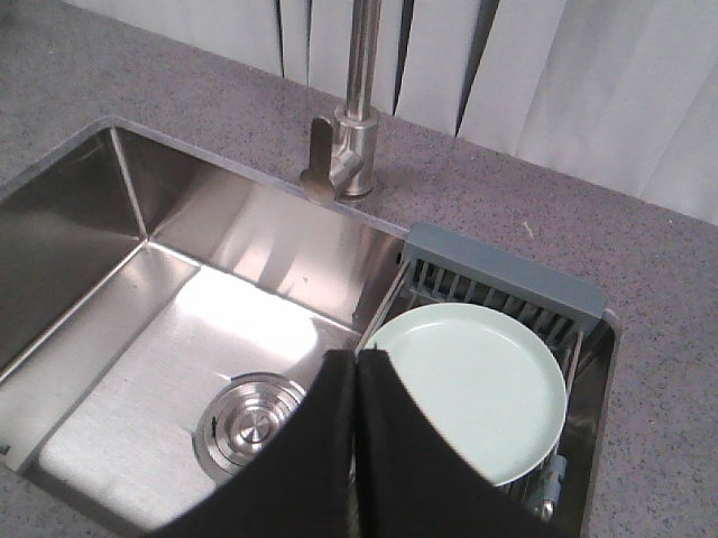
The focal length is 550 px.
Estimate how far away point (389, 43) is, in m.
0.628
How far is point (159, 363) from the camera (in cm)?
66.1
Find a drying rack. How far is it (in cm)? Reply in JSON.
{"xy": [447, 268], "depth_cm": 54.3}
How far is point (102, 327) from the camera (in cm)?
68.3
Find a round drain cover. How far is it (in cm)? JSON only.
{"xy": [245, 415], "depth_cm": 62.9}
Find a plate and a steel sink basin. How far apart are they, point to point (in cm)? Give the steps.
Plate: pixel (485, 380), depth ≈ 50.2 cm
Steel sink basin: pixel (168, 271), depth ≈ 74.6 cm
Difference in the image plane ≈ 37.9 cm
Depth difference = 74.6 - 50.2 = 24.4 cm
Distance = √(difference in the image plane² + depth difference²) = √(37.9² + 24.4²) = 45.1 cm
